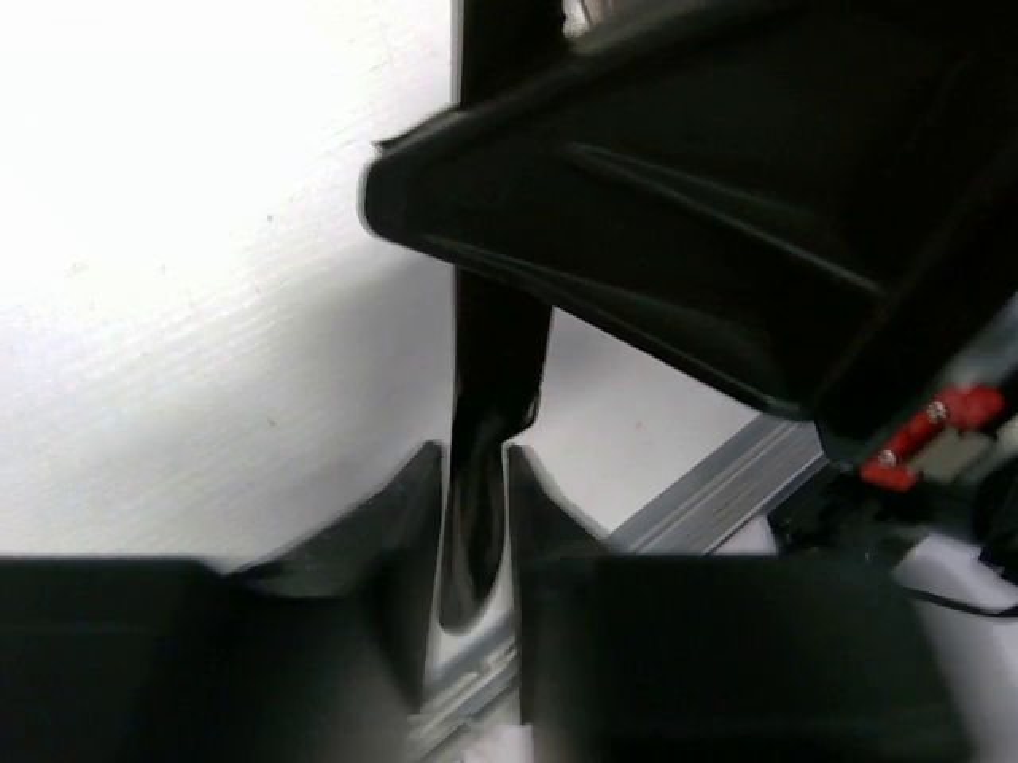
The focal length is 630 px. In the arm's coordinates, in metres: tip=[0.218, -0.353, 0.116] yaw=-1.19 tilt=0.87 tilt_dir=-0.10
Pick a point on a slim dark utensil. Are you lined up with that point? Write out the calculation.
Slim dark utensil: at (497, 340)
Where the gripper would land, going straight down: (474, 457)
Error right in the image ≈ -0.005 m (as if seen from straight overhead; perspective puts the point's pixel right of the landing spot)
Error up in the image ≈ 0.029 m
Image right, in the arm's axes = (cos(yaw), sin(yaw)) = (cos(-1.19), sin(-1.19)) = (0.372, -0.928)
Image up, in the arm's axes = (-sin(yaw), cos(yaw)) = (0.928, 0.372)
Move = error right · image right + error up · image up = -0.005 · (0.372, -0.928) + 0.029 · (0.928, 0.372) = (0.025, 0.015) m
New position = tip + move = (0.218, -0.353) + (0.025, 0.015) = (0.243, -0.338) m
Distance to move = √(0.025² + 0.015²) = 0.029 m
Lined up (within 0.02 m)? 0.029 ≥ 0.02, so no
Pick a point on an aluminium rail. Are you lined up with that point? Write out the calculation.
Aluminium rail: at (700, 485)
Where the gripper would land, going straight down: (474, 457)
Error right in the image ≈ 0.180 m
Error up in the image ≈ -0.060 m
Image right, in the arm's axes = (cos(yaw), sin(yaw)) = (cos(-1.19), sin(-1.19)) = (0.372, -0.928)
Image up, in the arm's axes = (-sin(yaw), cos(yaw)) = (0.928, 0.372)
Move = error right · image right + error up · image up = 0.180 · (0.372, -0.928) + (-0.060) · (0.928, 0.372) = (0.011, -0.189) m
New position = tip + move = (0.218, -0.353) + (0.011, -0.189) = (0.229, -0.542) m
Distance to move = √(0.011² + (-0.189)²) = 0.189 m
Lined up (within 0.02 m)? 0.189 ≥ 0.02, so no
